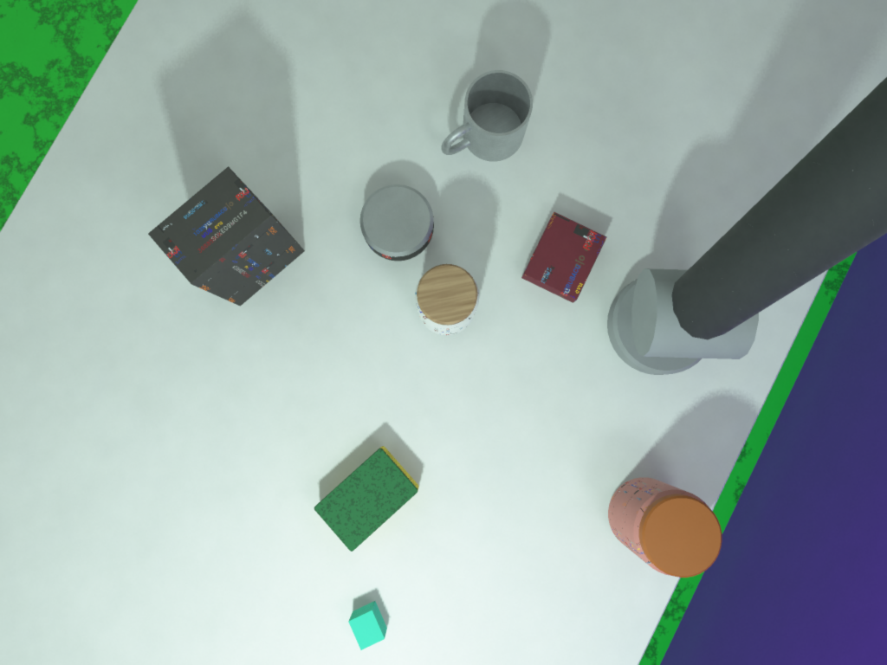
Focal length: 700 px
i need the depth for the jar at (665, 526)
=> approximately 67.1 cm
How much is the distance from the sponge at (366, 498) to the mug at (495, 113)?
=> approximately 47.7 cm
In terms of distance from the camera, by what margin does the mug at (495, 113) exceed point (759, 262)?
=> approximately 34.3 cm
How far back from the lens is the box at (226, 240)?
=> approximately 66.5 cm
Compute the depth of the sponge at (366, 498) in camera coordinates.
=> approximately 76.5 cm
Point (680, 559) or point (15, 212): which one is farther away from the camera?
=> point (15, 212)
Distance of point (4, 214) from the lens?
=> approximately 161.0 cm
